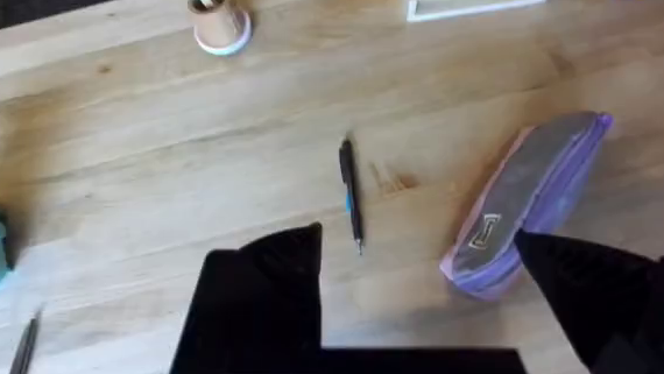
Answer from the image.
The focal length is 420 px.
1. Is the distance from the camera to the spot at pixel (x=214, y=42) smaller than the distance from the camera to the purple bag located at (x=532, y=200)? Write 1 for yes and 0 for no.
0
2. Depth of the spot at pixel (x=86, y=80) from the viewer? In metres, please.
0.580 m
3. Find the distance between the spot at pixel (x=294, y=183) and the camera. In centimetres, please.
51.2 cm
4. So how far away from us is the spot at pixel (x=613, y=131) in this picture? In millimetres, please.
493 mm
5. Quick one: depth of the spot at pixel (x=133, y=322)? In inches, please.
19.3 in
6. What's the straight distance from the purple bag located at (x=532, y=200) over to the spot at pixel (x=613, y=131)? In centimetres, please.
18.4 cm
